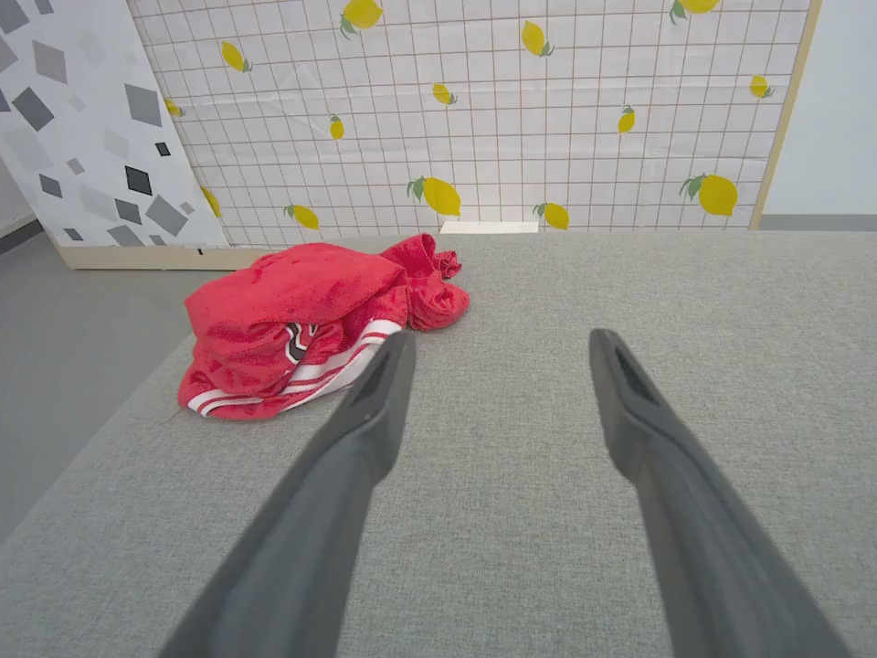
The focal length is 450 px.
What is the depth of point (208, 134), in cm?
94.7
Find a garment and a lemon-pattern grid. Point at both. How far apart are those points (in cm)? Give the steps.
Garment: pixel (296, 316), depth ≈ 26.7 cm
Lemon-pattern grid: pixel (381, 117), depth ≈ 89.2 cm
Offset in the image plane ≈ 40.4 cm
Depth offset = 89.2 - 26.7 = 62.5 cm
Total distance = sqrt(offset in the image plane^2 + depth offset^2) = sqrt(40.4^2 + 62.5^2) = 74.4 cm
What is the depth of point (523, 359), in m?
0.310
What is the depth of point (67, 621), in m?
0.203
